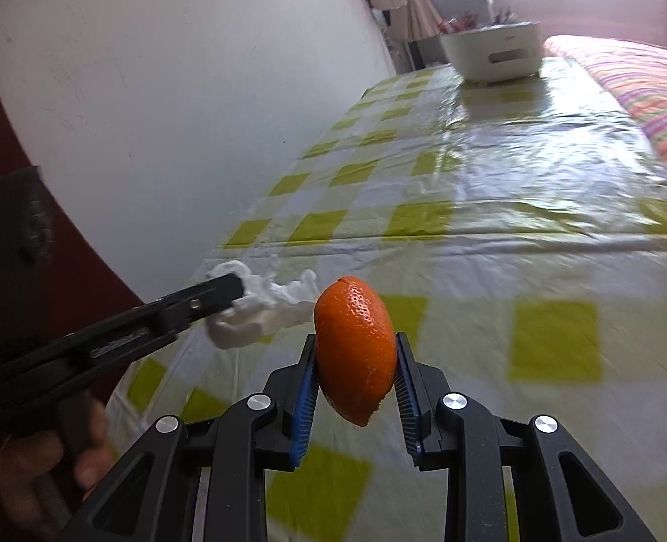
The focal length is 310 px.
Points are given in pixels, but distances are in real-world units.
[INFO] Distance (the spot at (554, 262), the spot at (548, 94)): 0.400 meters.
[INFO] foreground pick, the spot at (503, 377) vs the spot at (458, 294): The spot at (503, 377).
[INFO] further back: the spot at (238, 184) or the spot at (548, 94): The spot at (238, 184).
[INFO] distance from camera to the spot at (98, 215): 0.409 meters.
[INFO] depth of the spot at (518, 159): 0.265 meters.
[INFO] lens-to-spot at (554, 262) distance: 0.169 meters.
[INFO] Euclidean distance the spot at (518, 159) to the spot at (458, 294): 0.190 meters.
